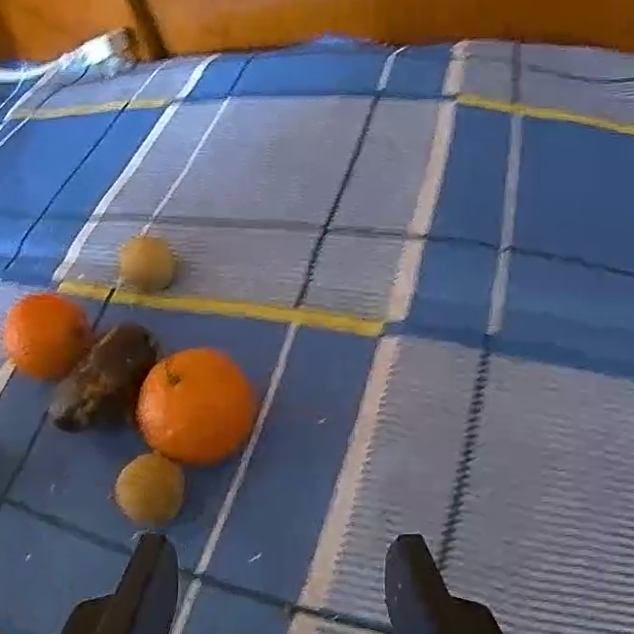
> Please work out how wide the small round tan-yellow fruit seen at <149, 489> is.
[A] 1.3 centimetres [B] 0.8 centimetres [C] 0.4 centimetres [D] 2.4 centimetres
D
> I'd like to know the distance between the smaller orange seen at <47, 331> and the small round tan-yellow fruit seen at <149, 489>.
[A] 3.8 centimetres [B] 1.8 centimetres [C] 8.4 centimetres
C
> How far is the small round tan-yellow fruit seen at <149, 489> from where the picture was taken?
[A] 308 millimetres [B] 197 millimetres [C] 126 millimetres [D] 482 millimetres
B
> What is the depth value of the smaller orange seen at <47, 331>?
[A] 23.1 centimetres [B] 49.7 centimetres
A
